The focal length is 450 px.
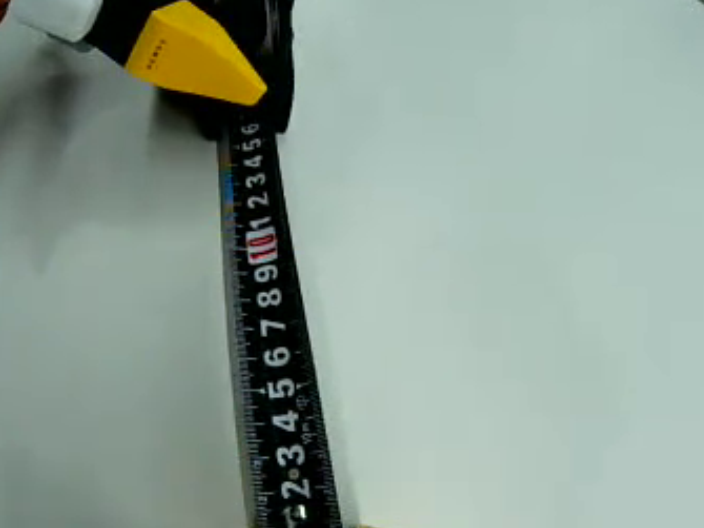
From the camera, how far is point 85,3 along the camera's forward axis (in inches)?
4.35

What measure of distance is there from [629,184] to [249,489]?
0.731ft

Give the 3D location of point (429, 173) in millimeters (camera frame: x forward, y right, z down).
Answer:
(182, 33, -38)

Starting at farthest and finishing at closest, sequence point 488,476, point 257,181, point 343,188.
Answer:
1. point 343,188
2. point 257,181
3. point 488,476

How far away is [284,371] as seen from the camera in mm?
120

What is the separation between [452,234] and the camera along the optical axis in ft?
0.555

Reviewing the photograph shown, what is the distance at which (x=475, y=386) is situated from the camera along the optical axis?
0.468ft

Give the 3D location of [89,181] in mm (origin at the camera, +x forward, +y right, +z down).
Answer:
(168, -113, -39)

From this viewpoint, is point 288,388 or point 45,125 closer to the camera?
point 288,388

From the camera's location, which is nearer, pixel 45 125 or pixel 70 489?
pixel 70 489

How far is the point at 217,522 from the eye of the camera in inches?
4.48

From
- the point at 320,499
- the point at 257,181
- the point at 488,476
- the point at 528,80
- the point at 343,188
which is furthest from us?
the point at 528,80

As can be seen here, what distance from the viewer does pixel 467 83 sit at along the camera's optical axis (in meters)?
0.215

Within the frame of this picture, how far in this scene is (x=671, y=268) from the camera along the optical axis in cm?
17.7

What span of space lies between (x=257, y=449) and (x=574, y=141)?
0.672 feet

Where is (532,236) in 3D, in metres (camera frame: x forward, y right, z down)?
(0.173, 0.075, -0.012)

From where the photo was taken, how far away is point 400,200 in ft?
0.571

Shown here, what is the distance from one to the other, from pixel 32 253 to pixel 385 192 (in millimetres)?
148

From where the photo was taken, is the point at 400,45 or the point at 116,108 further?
the point at 400,45

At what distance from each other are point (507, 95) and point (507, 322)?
0.420 feet

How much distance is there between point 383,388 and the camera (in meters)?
0.139

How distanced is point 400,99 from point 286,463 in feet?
0.547

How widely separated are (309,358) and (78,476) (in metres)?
0.088
